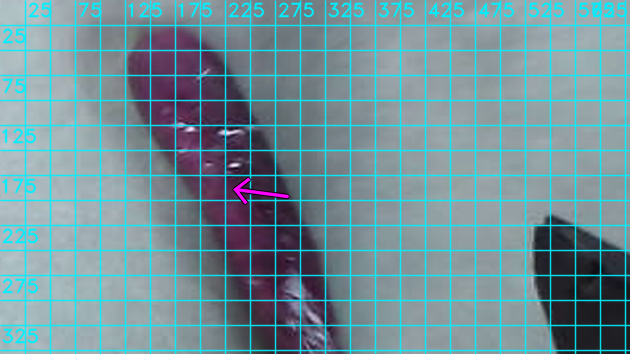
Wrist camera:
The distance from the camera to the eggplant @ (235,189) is 31.9 centimeters.
